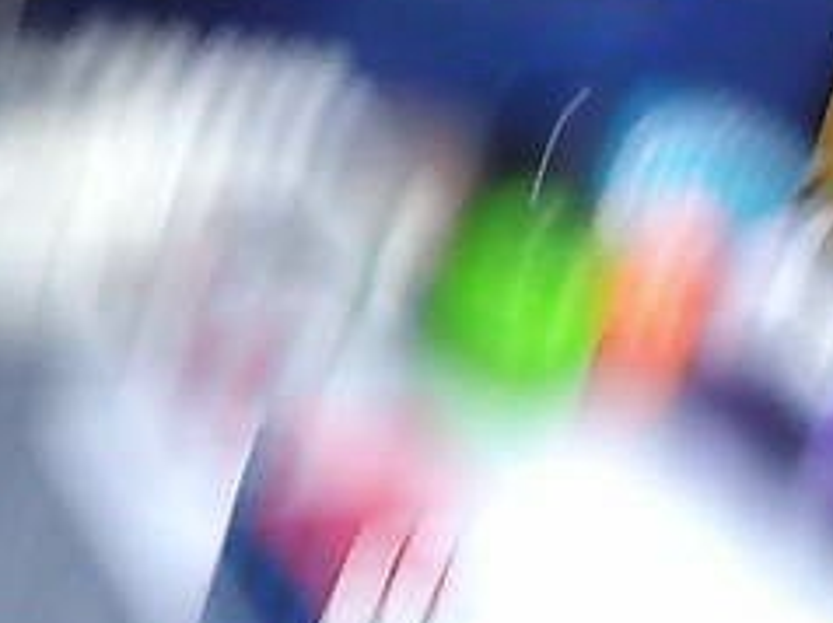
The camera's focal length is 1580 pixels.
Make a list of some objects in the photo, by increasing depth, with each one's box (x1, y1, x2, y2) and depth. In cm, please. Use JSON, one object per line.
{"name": "orange object", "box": [598, 203, 724, 396], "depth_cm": 71.1}
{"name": "light blue object", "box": [598, 88, 812, 228], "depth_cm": 87.5}

